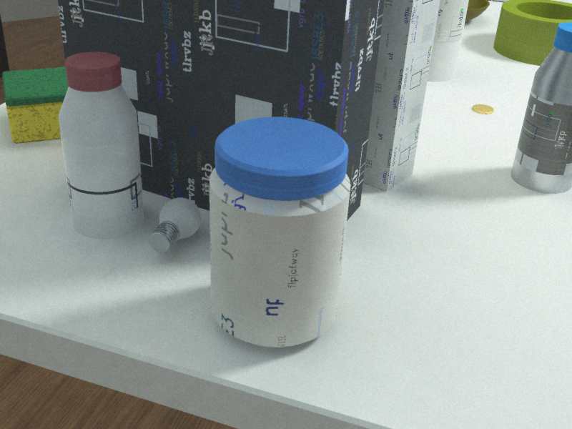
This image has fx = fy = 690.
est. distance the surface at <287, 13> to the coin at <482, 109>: 320 mm
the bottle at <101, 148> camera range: 388 mm
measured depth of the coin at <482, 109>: 628 mm
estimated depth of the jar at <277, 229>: 300 mm
